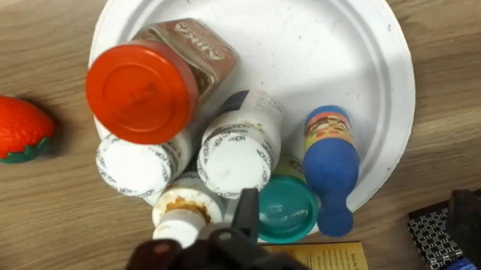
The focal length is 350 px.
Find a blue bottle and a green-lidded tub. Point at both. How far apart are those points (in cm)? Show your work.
Blue bottle: at (331, 169), depth ≈ 18.6 cm
Green-lidded tub: at (286, 209), depth ≈ 23.0 cm
Difference in the image plane ≈ 3.7 cm
Depth difference = 23.0 - 18.6 = 4.4 cm
Total distance = sqrt(difference in the image plane^2 + depth difference^2) = sqrt(3.7^2 + 4.4^2) = 5.7 cm
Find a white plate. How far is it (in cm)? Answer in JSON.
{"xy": [315, 44], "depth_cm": 23.8}
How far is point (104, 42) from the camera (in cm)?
22.4
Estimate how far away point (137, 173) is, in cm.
18.8
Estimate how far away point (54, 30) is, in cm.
24.1
